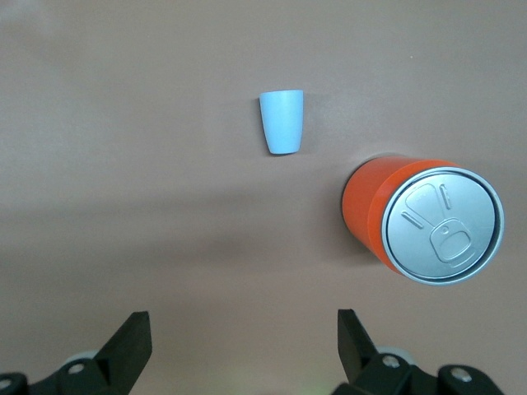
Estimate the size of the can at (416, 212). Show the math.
Physical size ≈ 24.9 cm
Endpoints: (349, 179), (495, 252)
Apparent size = √((495 − 349)² + (252 − 179)²) = 163 px
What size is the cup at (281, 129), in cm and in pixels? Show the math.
Physical size ≈ 10.8 cm
Endpoints: (281, 90), (281, 154)
Apparent size = 154 − 90 = 64 px
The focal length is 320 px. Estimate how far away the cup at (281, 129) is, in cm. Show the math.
Depth = focal length × physical size ÷ apparent size = 320 × 10.8 ÷ 64 = 54.0 cm
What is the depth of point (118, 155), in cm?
62.2
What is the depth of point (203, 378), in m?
0.700
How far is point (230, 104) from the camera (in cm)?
60.4
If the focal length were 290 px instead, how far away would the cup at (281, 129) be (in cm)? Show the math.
Depth = focal length × physical size ÷ apparent size = 290 × 10.8 ÷ 64 = 48.9 cm
